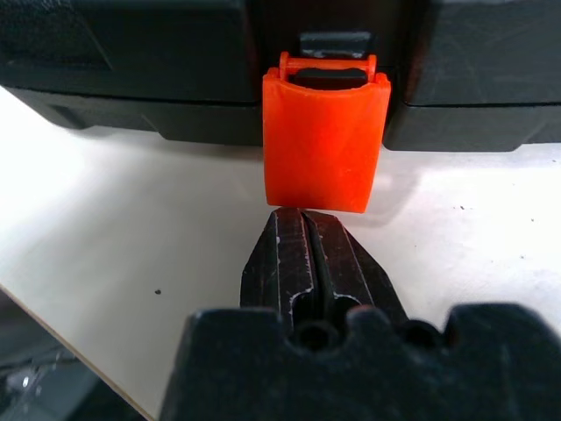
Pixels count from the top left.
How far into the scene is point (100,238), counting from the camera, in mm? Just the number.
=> 113
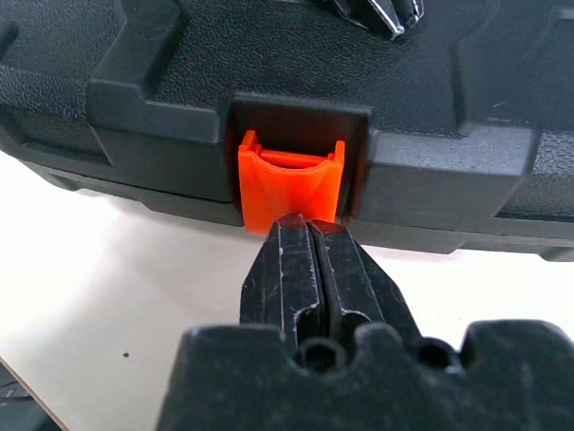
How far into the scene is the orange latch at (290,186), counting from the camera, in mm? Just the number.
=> 93
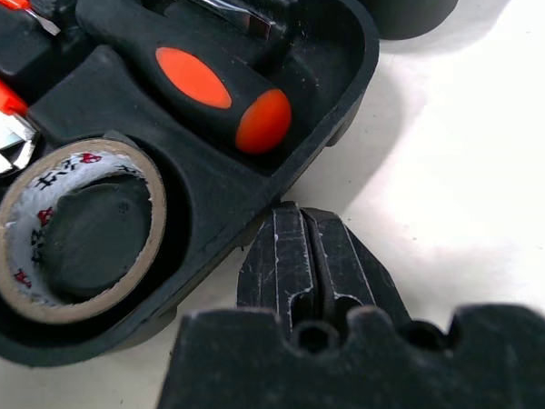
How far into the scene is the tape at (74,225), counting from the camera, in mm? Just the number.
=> 106
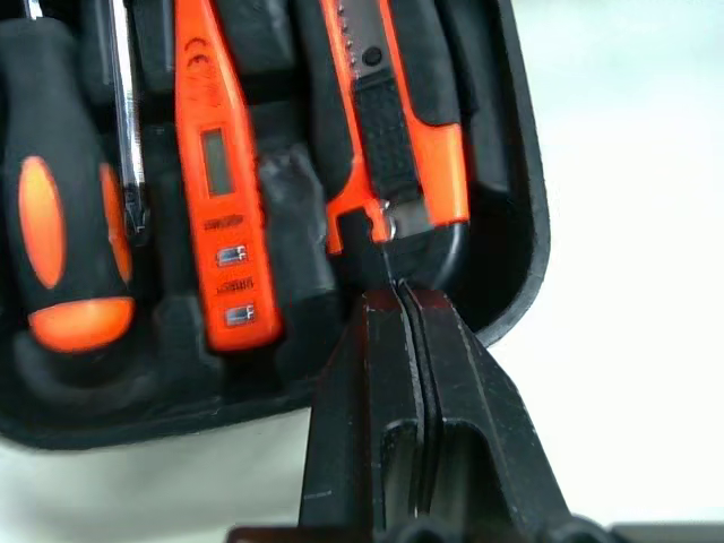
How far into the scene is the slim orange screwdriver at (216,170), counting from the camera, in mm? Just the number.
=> 107
